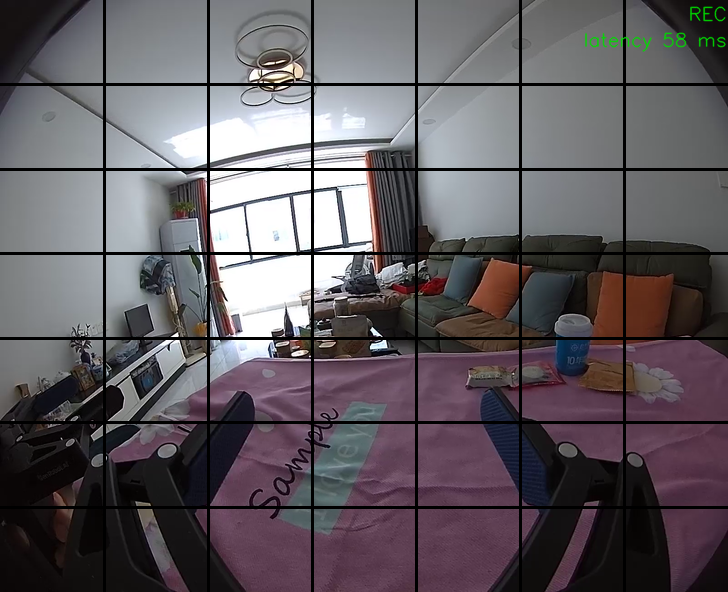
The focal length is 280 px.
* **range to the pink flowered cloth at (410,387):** 1 foot
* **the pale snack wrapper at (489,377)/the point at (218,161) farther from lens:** The point at (218,161)
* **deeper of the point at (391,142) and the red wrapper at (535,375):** The point at (391,142)
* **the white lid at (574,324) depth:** 1 foot
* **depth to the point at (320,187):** 15 feet
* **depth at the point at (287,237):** 16 feet
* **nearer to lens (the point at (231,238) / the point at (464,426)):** The point at (464,426)
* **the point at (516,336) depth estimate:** 4 feet
